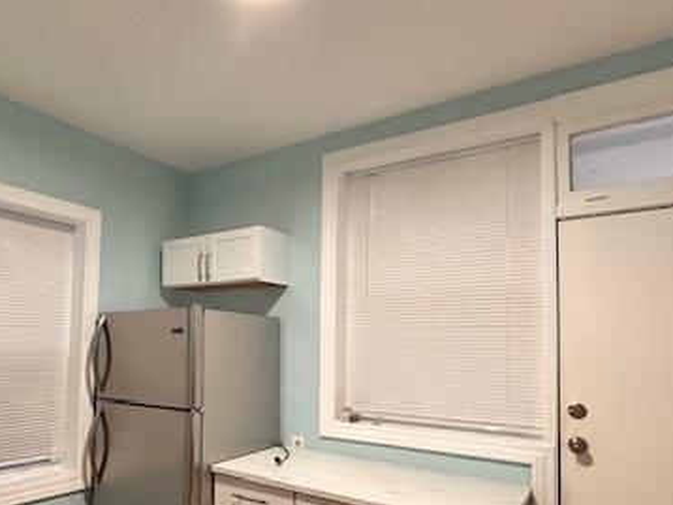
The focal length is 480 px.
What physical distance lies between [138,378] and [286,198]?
136 centimetres

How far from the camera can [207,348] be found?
2169 millimetres

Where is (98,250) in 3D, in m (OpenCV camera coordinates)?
(-1.33, -0.02, 2.52)

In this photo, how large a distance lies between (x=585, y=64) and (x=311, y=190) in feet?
4.27

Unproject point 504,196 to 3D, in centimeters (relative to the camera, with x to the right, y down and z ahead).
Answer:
(71, -22, 246)

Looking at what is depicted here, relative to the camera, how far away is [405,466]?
2.30 m

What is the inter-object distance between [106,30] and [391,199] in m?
1.54

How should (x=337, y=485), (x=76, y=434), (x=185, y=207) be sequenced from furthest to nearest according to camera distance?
(x=185, y=207)
(x=76, y=434)
(x=337, y=485)

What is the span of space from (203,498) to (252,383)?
63cm

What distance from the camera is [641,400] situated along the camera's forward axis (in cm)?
202

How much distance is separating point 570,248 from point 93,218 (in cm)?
229

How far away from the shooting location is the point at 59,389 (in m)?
2.31

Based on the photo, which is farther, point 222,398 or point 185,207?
point 185,207

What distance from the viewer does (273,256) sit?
2742mm

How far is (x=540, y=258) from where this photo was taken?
2295 mm

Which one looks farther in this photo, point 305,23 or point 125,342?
point 125,342

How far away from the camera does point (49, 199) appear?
2.30 metres

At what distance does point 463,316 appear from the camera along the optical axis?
243 cm

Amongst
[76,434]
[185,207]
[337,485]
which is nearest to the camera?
[337,485]

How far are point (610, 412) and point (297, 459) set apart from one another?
130cm

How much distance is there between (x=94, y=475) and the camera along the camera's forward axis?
2.25 metres

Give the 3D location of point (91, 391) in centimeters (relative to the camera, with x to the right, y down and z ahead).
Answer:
(-134, 75, 235)

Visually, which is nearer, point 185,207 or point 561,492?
point 561,492
